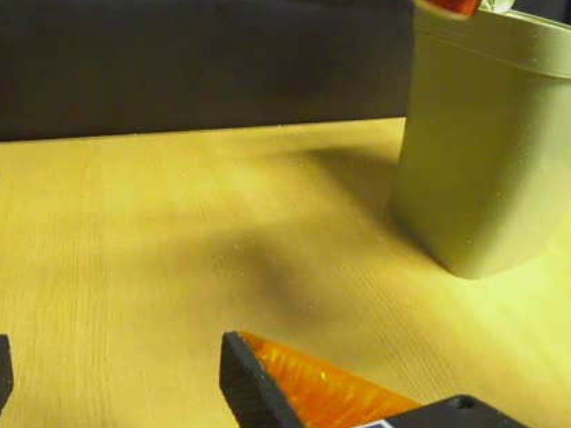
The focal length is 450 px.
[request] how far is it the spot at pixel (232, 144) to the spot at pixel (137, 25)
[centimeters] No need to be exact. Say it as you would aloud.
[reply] Twenty-five centimetres
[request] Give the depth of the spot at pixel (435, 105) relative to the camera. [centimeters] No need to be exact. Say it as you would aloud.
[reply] Forty-six centimetres
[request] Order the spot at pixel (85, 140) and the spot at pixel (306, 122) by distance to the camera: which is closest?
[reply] The spot at pixel (85, 140)
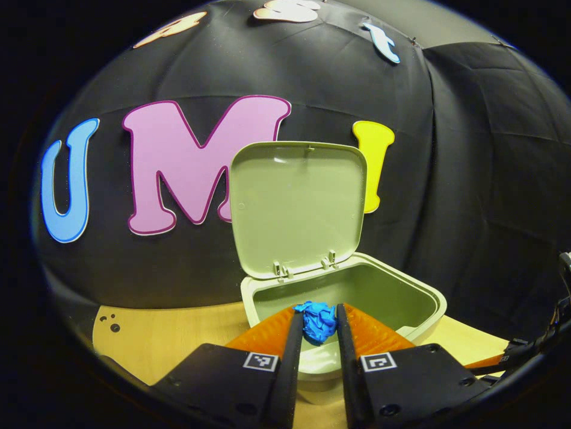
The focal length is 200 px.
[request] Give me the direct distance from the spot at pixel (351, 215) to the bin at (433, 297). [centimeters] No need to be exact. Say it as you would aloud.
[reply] Seventeen centimetres
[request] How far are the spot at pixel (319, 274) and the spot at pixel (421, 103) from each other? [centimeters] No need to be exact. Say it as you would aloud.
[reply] Seventy-four centimetres
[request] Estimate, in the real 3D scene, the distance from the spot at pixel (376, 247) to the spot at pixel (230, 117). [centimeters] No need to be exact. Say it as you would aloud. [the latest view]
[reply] Sixty centimetres
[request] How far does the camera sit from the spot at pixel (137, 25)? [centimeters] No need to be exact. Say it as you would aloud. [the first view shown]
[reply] Fifty centimetres
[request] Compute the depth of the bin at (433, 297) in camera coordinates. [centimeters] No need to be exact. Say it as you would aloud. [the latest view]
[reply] Sixteen centimetres
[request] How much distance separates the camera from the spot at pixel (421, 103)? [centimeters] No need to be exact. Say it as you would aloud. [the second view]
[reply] Forty-six centimetres
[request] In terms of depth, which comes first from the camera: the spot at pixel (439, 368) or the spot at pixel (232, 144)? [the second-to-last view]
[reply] The spot at pixel (439, 368)
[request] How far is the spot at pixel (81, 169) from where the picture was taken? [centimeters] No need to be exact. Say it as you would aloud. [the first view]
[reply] Fifty-four centimetres
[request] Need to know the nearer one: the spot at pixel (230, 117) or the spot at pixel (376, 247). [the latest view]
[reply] The spot at pixel (230, 117)
